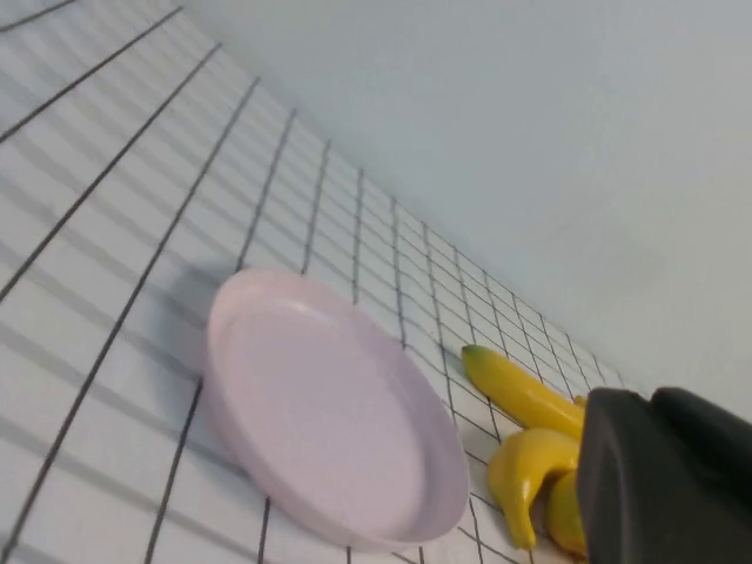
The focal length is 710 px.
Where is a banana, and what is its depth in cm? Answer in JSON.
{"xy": [521, 396], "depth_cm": 57.3}
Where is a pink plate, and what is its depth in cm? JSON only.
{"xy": [335, 423], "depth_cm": 40.9}
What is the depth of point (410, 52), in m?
0.704
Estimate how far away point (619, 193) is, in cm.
78.1
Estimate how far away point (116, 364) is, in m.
0.328
